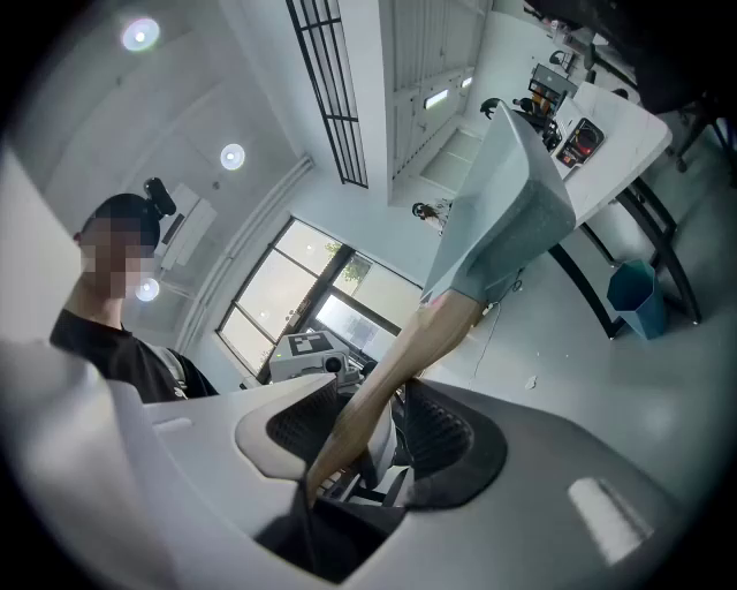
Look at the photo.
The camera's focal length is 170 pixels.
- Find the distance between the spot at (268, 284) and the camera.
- Around 3.514 metres.
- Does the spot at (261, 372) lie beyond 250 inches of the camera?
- No
